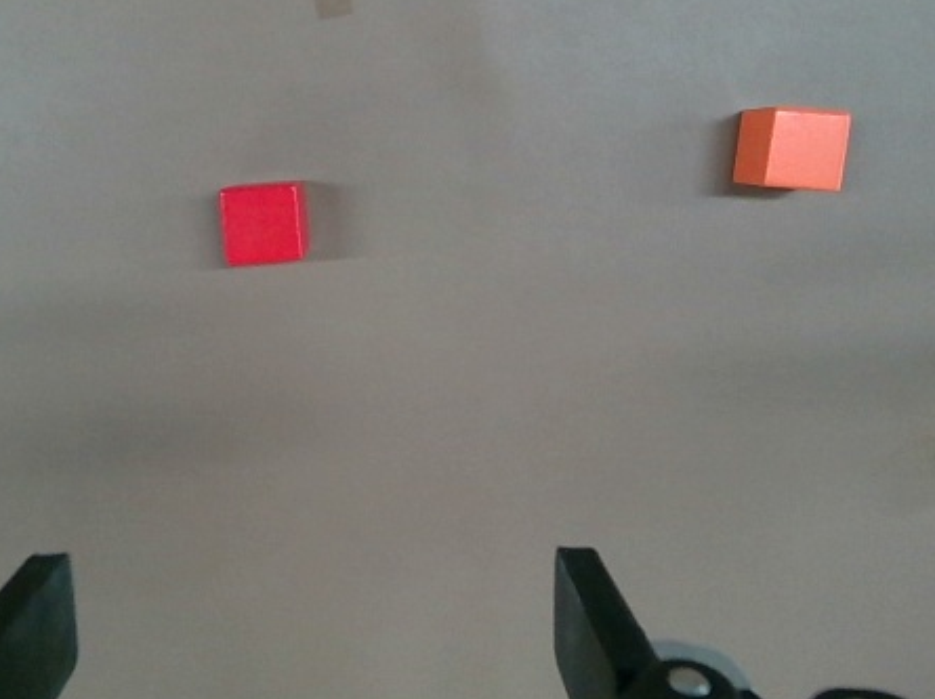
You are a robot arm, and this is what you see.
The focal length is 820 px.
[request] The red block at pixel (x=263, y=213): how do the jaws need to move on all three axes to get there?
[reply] 2.2 inches to the left, then 2.4 inches up, then 13.8 inches forward
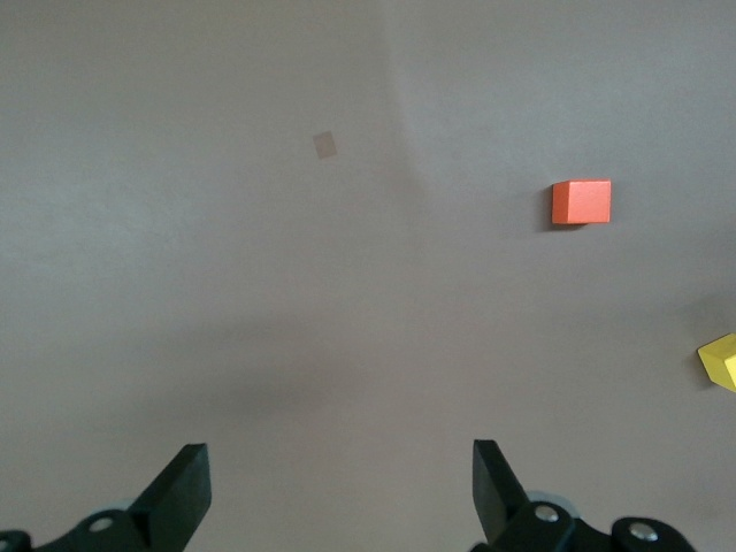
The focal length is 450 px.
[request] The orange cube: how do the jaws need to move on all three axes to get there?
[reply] 9.7 inches to the right, then 4.8 inches up, then 13.8 inches forward
